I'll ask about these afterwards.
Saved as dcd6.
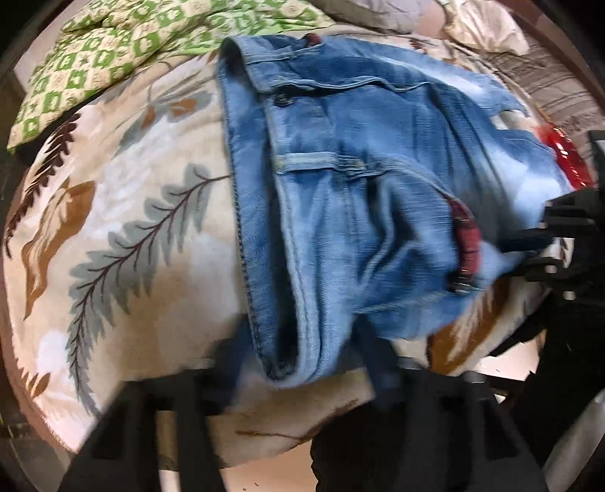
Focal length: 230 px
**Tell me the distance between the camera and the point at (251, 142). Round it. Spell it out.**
six inches

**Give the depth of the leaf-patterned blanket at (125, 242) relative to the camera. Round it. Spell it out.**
six inches

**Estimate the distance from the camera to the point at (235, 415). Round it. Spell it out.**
five inches

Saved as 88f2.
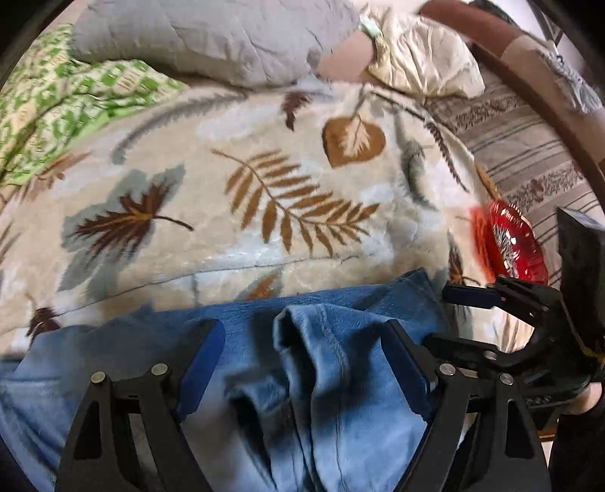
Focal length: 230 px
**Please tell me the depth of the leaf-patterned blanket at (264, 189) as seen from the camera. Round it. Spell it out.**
nine inches

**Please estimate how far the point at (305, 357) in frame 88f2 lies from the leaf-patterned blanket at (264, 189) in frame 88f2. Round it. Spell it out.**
seven inches

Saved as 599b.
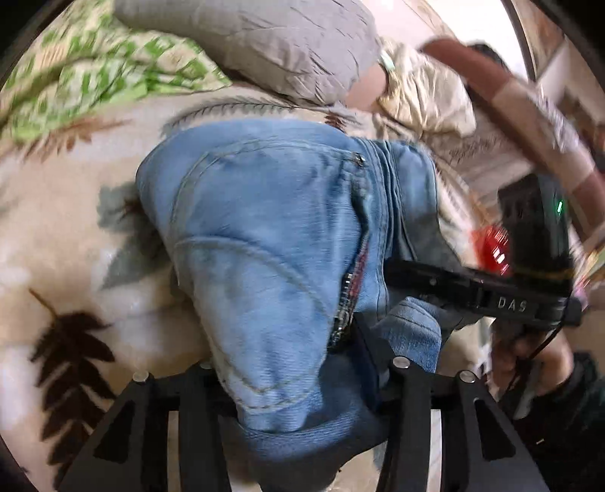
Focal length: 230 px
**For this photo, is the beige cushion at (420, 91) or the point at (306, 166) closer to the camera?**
the point at (306, 166)

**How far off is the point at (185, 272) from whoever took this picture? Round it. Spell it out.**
three inches

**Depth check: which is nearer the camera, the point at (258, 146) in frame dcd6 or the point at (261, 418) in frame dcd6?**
the point at (261, 418) in frame dcd6

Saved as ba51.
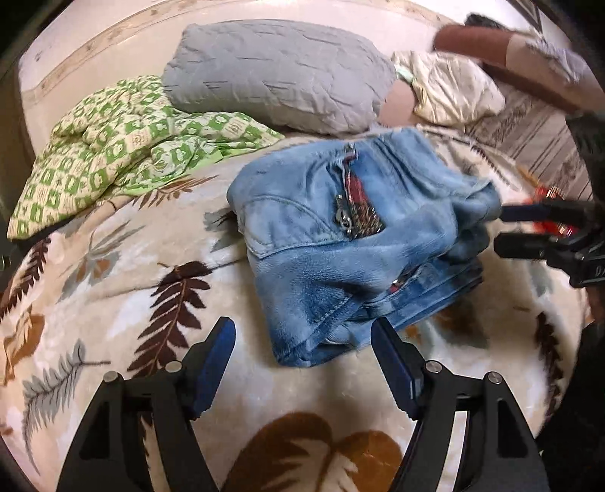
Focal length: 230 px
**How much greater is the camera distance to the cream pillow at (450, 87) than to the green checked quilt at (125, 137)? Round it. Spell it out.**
eight inches

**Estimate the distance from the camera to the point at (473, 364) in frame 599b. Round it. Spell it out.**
eight inches

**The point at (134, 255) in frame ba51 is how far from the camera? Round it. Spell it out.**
nine inches

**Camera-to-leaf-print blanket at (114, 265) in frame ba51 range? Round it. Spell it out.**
eight inches

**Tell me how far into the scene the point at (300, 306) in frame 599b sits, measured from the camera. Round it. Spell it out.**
three inches

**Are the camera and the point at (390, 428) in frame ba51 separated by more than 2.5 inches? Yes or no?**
yes

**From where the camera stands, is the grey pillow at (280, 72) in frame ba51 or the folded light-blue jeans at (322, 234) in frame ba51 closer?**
the folded light-blue jeans

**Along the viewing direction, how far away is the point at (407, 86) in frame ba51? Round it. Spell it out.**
twenty inches

